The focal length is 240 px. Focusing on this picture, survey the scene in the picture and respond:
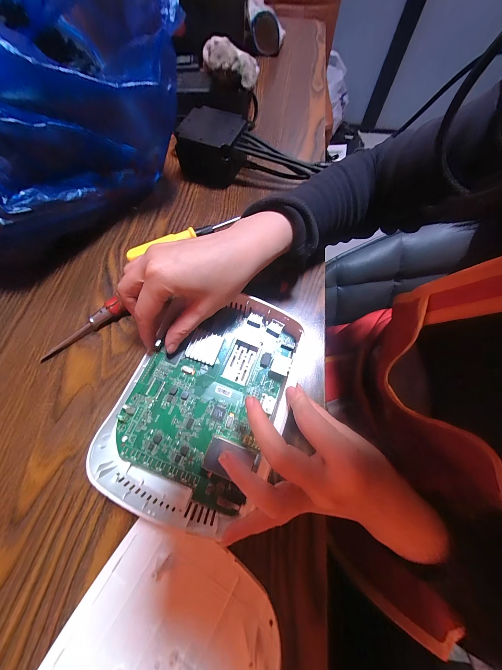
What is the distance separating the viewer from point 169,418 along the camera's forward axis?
202mm

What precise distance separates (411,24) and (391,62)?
4.45 inches

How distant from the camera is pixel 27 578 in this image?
0.17 m

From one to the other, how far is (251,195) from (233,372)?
249 millimetres

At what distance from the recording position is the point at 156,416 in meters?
0.20

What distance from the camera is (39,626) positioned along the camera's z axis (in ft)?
0.53

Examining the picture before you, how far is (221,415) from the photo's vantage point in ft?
0.67

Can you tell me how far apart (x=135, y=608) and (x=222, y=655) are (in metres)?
0.07

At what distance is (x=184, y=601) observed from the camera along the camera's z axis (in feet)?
0.55

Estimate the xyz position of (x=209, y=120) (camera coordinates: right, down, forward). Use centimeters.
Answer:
(-5.3, -26.9, 30.0)

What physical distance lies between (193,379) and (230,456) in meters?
0.09

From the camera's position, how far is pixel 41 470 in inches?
7.83

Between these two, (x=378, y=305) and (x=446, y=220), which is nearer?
(x=446, y=220)

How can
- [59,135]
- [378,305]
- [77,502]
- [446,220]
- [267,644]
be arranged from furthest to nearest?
1. [378,305]
2. [446,220]
3. [59,135]
4. [77,502]
5. [267,644]

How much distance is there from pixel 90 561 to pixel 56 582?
0.03m

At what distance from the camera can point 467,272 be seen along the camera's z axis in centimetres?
16.2

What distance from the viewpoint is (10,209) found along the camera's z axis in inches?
8.38

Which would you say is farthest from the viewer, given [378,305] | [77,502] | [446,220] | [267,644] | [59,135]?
[378,305]

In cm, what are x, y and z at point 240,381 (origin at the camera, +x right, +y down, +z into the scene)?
(-1.0, 4.5, 22.8)

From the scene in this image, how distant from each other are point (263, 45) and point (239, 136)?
0.33m

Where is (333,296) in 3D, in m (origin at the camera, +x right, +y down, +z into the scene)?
(0.182, -0.085, 0.524)

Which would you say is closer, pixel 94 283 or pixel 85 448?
pixel 85 448
